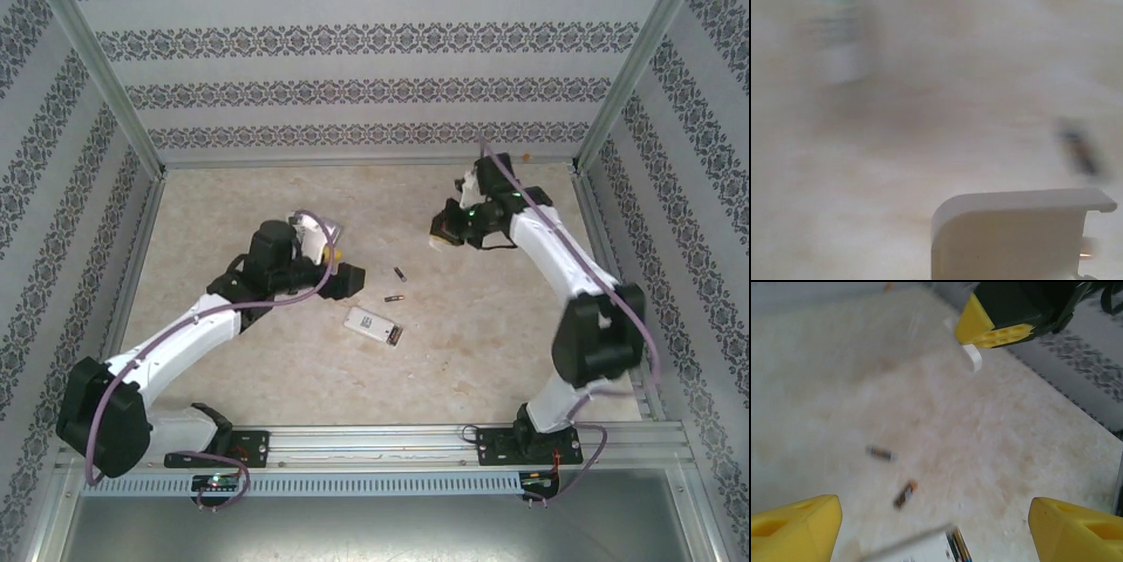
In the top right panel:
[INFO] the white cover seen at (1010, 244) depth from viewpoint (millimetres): 94
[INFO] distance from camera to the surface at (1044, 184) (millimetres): 291
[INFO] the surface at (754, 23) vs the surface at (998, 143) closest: surface at (998, 143)
